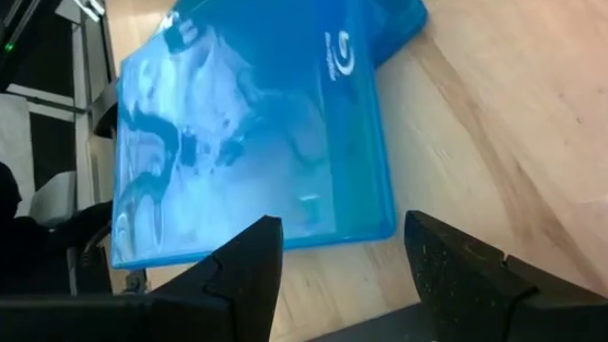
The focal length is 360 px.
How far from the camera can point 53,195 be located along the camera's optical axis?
737mm

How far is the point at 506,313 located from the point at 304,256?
0.120 metres

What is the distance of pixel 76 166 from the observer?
212.5cm

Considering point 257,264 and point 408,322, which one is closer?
point 257,264

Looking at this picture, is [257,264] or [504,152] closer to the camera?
[257,264]

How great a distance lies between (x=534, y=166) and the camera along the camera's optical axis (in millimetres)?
122

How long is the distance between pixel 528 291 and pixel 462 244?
2.1 centimetres

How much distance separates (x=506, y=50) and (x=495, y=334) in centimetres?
11.1

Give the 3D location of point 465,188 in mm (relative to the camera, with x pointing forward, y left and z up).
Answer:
(135, -62, -7)

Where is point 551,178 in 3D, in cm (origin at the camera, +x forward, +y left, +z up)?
(11.9, -8.5, -0.3)

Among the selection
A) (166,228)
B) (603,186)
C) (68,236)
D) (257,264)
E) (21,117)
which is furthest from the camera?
(21,117)

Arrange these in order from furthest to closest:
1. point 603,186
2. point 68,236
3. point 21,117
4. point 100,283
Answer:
point 21,117
point 68,236
point 100,283
point 603,186

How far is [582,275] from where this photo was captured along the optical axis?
11.0 cm

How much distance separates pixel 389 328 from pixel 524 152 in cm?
8.0

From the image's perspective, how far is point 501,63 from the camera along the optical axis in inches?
5.25

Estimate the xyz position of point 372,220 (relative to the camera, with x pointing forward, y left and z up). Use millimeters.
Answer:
(123, -24, -17)

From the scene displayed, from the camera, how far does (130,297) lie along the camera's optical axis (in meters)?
0.037

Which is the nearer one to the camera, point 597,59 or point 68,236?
point 597,59

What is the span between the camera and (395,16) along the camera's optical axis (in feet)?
0.487

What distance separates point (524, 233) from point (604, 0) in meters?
0.084

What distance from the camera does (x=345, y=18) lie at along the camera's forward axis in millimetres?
141

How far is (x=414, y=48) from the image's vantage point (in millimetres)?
155

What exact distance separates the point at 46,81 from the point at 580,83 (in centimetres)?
284.6
